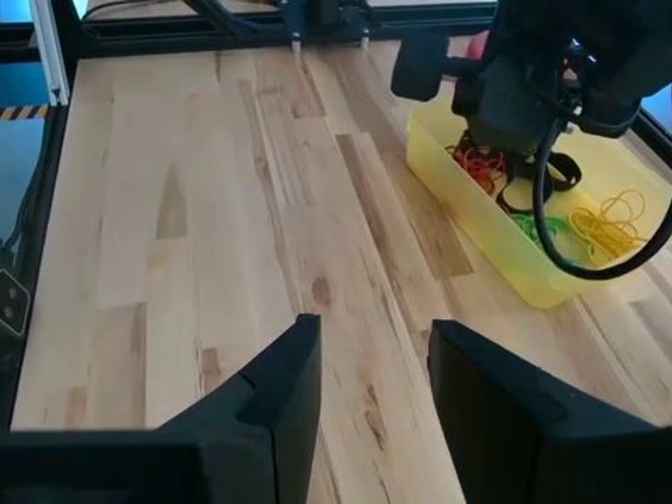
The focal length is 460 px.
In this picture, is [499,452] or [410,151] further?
[410,151]

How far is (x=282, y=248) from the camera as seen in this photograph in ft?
1.467

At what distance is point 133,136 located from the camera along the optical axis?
0.537 meters

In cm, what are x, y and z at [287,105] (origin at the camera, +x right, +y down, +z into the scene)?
(-6.3, -19.1, 59.3)

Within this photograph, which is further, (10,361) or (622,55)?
(10,361)

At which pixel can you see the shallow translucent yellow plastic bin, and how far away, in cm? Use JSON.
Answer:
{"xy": [493, 210], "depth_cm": 41.5}

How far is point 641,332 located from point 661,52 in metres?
0.255

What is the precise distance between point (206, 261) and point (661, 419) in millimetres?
412

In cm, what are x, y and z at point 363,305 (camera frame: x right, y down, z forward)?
(2.5, 4.9, 41.2)

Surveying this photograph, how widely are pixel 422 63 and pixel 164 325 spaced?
307 mm

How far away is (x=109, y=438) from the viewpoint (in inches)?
1.38

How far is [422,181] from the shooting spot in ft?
1.696

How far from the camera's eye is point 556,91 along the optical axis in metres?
0.324

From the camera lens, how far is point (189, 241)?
445mm

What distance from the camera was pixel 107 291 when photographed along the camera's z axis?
15.90 inches

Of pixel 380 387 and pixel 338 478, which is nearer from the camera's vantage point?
pixel 338 478

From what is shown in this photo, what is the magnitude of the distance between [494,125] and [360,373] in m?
0.226

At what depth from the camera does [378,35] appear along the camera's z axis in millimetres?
712
